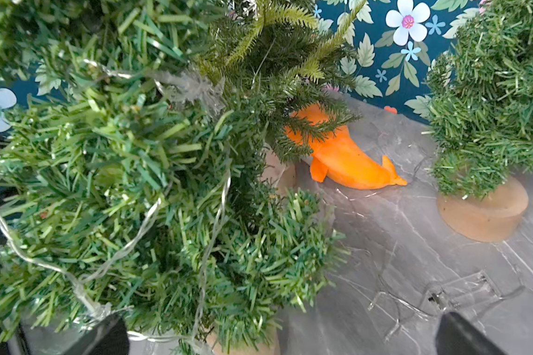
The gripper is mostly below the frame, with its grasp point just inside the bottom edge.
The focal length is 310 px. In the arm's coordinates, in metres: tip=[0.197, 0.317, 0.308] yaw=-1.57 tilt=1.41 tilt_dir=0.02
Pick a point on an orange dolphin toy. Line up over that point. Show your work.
Orange dolphin toy: pixel (341, 162)
Going straight down, the gripper lands: below the picture
Gap right in the picture ≈ 0.083 m
Gap up in the picture ≈ 0.358 m
Picture right, in the arm's axes = (cos(yaw), sin(yaw)) = (cos(-1.57), sin(-1.57)) = (0.001, -1.000)
Picture up, in the arm's axes = (-sin(yaw), cos(yaw)) = (1.000, 0.001)
Move = gap right × picture right + gap up × picture up = 0.083 × (0.001, -1.000) + 0.358 × (1.000, 0.001) = (0.358, -0.083) m
New position = tip + move = (0.197, 0.317) + (0.358, -0.083) = (0.555, 0.234) m
Length of the move = √(0.358² + (-0.083)²) = 0.367 m
Lined up to begin with (within 0.02 m)? 0.367 ≥ 0.02, so no
